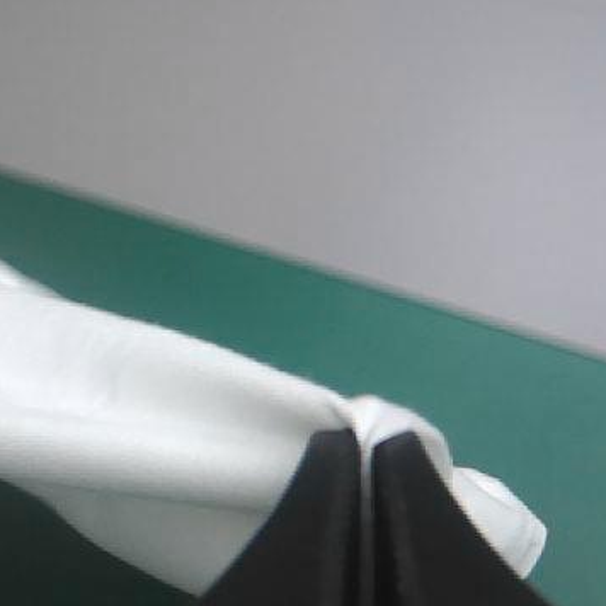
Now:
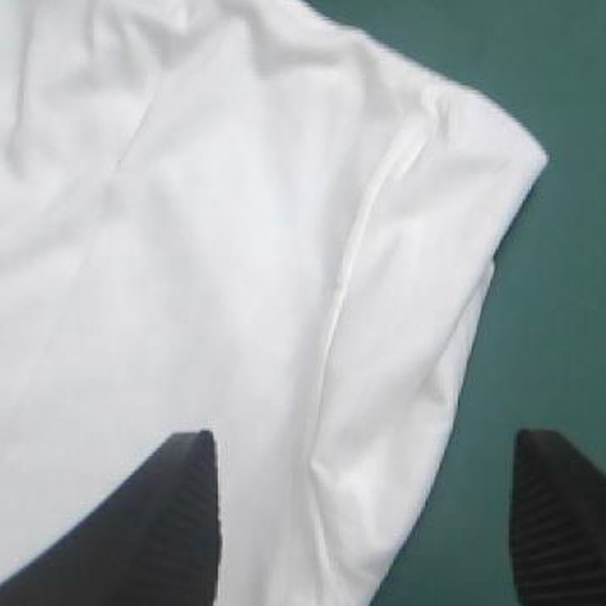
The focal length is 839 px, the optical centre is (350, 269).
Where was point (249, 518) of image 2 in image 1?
out of view
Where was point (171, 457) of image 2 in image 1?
on the gripper
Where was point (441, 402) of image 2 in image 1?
out of view
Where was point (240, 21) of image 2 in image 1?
out of view
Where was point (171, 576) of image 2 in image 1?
on the gripper
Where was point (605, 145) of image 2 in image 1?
out of view
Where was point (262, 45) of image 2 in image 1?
out of view
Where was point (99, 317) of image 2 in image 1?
out of view
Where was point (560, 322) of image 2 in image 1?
out of view
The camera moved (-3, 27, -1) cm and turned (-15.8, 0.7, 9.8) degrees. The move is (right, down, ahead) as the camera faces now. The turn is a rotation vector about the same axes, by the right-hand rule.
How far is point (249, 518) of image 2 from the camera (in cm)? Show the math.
In image 1: out of view, so can't triangulate
Depth by eye ≈ 30.6 cm
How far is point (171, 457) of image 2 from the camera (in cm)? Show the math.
In image 1: it moves with the camera, so can't triangulate
Depth by eye ≈ 10.9 cm
